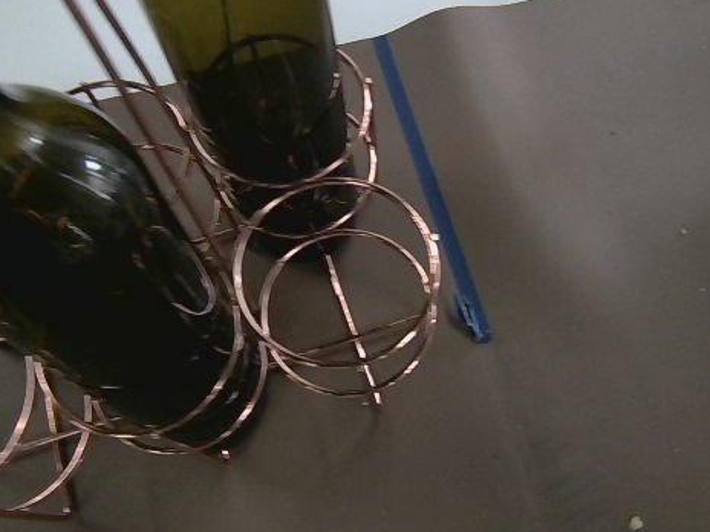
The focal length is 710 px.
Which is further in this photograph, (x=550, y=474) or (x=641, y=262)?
(x=641, y=262)

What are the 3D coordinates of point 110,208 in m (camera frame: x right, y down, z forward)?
(-0.071, -0.017, 0.205)

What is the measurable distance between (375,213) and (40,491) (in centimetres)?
24.4

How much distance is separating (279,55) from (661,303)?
10.30 inches

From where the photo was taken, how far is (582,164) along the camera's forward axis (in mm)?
440

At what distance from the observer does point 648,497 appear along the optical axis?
1.210 feet

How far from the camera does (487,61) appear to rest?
1.547ft

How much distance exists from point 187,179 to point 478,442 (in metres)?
0.24

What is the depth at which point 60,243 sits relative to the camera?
201mm

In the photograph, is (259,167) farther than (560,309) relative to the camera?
No

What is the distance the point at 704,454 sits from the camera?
1.229 feet

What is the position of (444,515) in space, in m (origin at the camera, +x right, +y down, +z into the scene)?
(0.046, 0.128, 0.371)

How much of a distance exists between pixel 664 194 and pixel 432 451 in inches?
8.18

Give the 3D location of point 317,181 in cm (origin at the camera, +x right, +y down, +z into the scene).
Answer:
(-1.7, -3.9, 32.9)

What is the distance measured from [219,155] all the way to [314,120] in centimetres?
4.9

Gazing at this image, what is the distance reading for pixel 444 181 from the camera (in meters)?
0.44

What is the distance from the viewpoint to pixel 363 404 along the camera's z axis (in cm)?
39.4

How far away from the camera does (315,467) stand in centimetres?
38.3

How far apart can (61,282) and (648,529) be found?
30.8cm

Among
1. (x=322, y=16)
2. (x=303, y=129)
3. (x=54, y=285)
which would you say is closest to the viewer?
(x=54, y=285)

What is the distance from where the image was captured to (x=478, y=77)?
18.39 inches

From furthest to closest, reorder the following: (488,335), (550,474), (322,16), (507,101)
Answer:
(507,101) > (488,335) > (550,474) > (322,16)

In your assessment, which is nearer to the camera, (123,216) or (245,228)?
(123,216)
